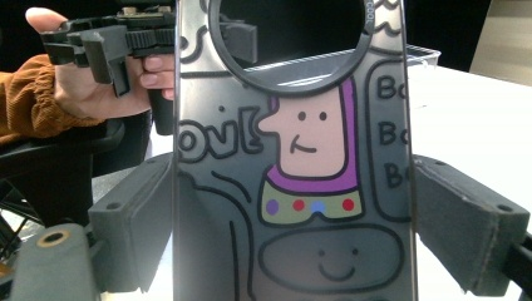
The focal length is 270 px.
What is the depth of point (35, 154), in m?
0.328
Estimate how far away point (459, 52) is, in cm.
119.4
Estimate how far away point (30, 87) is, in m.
0.273
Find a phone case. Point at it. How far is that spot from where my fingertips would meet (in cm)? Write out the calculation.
Where the fingertips would meet: at (287, 166), depth ≈ 11.2 cm
Phone case: at (294, 232), depth ≈ 7.5 cm
Ahead = object depth - fingertip depth = 7.5 - 11.2 = -3.7 cm
Right of the fingertips ≈ -0.1 cm
Down from the fingertips ≈ 1.6 cm
Straight-line distance = sqrt(ahead^2 + right^2 + down^2) = sqrt((-3.7)^2 + (-0.1)^2 + 1.6^2) = 4.0 cm
